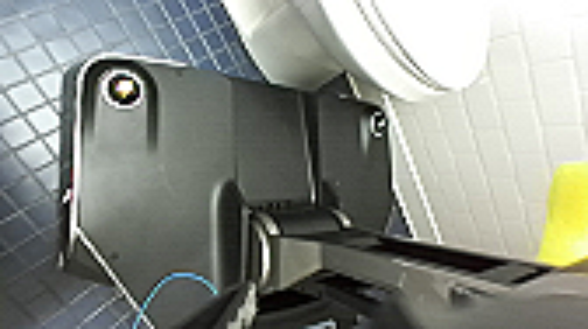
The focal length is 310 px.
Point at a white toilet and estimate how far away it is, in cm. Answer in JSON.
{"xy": [407, 43], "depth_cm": 50.8}
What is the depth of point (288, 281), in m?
0.436
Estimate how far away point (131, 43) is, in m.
0.722
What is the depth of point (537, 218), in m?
0.878
